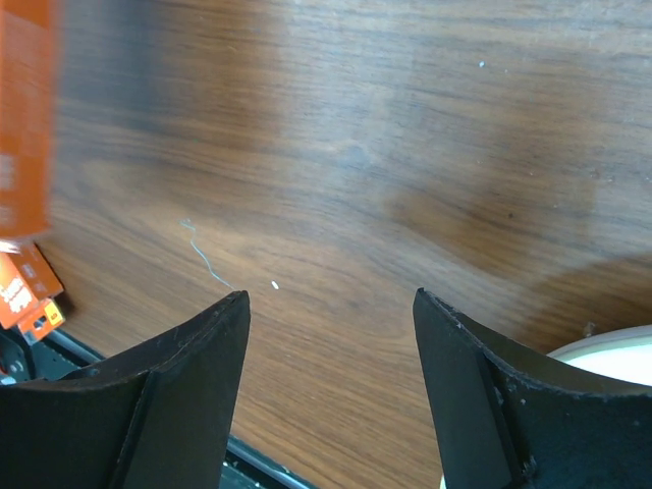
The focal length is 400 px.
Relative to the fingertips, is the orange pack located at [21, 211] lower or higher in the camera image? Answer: Higher.
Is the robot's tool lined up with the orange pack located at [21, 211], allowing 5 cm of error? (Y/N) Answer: N.
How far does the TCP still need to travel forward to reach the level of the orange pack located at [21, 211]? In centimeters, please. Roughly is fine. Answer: 4 cm.
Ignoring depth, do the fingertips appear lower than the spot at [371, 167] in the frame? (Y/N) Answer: Y.
